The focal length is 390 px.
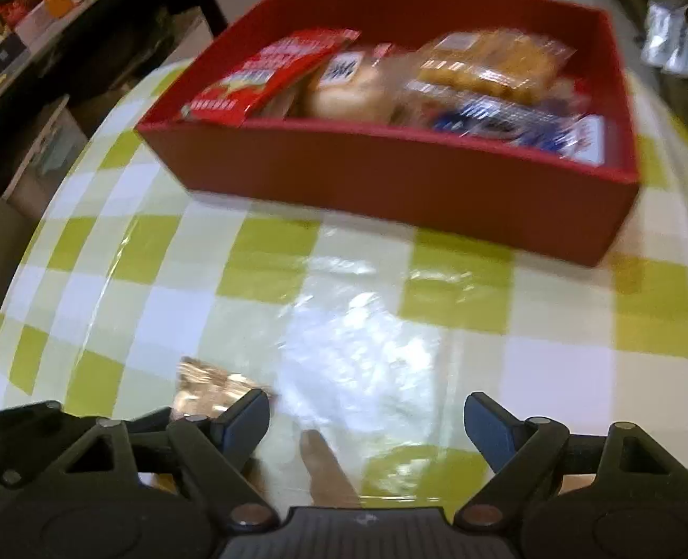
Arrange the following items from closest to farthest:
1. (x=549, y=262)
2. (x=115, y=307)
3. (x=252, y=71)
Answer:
(x=549, y=262) < (x=252, y=71) < (x=115, y=307)

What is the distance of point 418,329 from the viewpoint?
187 millimetres

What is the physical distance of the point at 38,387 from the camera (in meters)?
0.24

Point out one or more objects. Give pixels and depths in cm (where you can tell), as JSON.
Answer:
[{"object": "checked table", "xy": [352, 362], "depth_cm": 18.8}, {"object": "red box", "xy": [405, 177], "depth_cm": 17.6}, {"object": "silver foil bag", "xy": [675, 39]}, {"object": "copper packet", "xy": [204, 388], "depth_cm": 18.6}]

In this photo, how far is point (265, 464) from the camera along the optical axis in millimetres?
175

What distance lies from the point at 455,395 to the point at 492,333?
0.113 feet

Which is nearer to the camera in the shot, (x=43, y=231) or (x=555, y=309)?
(x=555, y=309)

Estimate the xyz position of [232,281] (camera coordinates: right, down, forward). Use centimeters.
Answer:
(-6.6, 0.0, 22.8)

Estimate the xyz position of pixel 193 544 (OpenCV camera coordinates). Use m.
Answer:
(-0.023, 0.038, 0.045)

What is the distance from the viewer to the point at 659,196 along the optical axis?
0.18m

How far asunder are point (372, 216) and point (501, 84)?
10.0 centimetres

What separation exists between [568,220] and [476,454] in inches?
4.40

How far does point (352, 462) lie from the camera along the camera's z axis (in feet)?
0.55

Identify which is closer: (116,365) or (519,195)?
(519,195)

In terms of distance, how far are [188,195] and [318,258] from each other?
0.12m

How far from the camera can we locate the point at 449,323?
184 millimetres

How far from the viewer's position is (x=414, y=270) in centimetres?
20.1

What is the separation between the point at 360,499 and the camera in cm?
15.8
